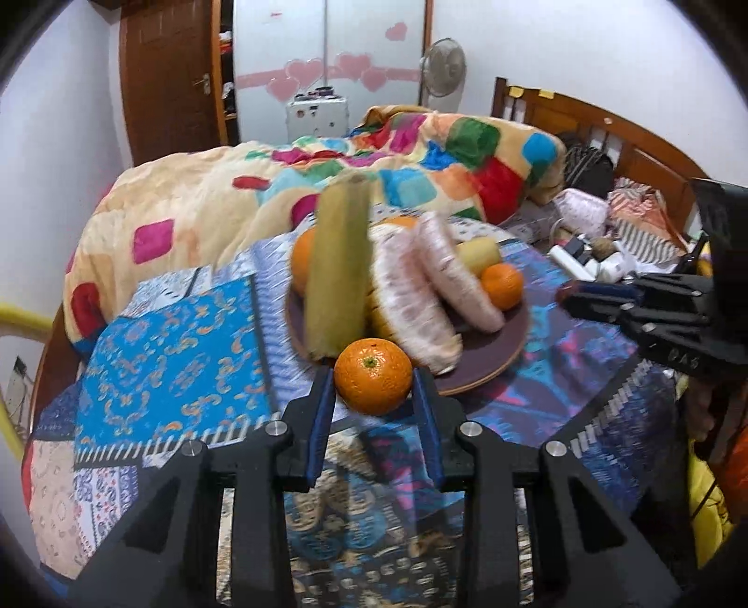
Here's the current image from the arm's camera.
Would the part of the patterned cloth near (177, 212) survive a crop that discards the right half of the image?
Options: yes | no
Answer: yes
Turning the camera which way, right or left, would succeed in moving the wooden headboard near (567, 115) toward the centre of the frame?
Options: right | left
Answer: right
